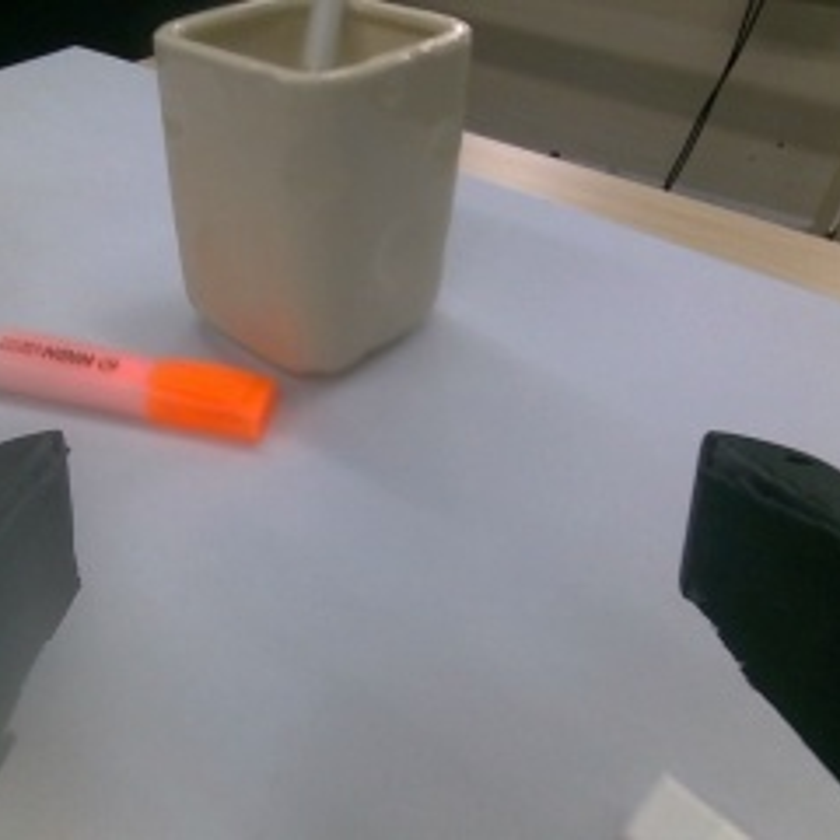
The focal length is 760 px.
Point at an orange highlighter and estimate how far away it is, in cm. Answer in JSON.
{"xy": [117, 379], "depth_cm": 25.7}
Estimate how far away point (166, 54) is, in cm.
22.9
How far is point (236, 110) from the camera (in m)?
0.220
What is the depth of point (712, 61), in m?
1.229
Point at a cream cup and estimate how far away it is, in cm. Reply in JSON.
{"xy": [320, 173], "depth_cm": 21.7}
